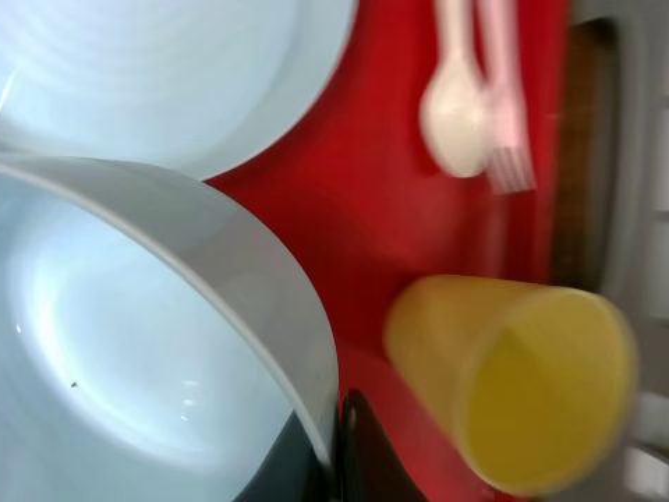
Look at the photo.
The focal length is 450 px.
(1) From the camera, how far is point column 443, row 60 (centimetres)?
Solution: About 21.0 cm from the camera.
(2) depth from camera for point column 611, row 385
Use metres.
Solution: 0.173 m.
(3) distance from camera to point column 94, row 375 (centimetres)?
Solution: The depth is 13.1 cm.
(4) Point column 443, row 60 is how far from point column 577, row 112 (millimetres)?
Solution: I get 93 mm.
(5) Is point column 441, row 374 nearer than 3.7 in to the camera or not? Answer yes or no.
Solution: no
